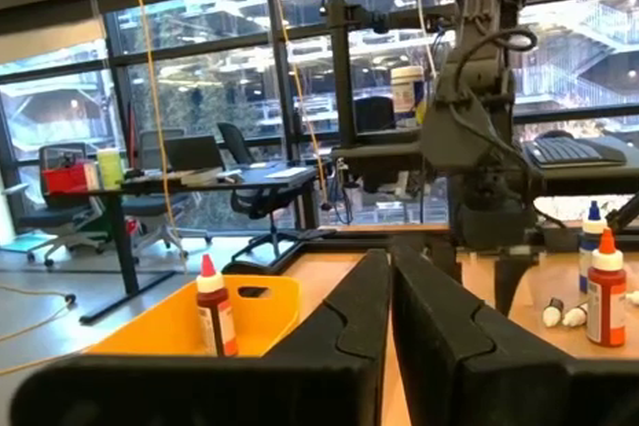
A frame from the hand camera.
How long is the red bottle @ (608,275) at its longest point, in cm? 11.9 cm
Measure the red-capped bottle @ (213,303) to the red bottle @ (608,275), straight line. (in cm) 40.6 cm
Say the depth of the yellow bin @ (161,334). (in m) 0.461 m
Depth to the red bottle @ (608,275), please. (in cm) 43.4 cm
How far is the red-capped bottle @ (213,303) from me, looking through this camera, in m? 0.480 m
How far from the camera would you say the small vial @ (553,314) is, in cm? 50.0 cm
